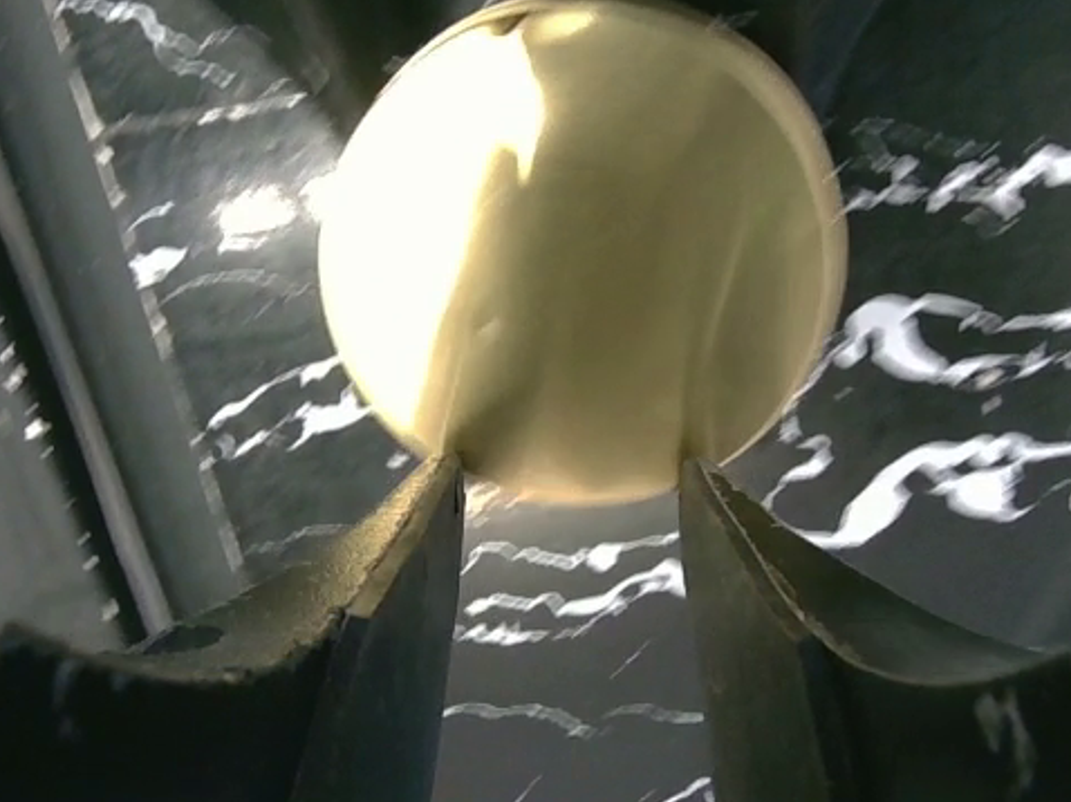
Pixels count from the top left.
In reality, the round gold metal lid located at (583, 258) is 8 centimeters wide.
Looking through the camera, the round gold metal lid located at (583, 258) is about 14 centimeters away.
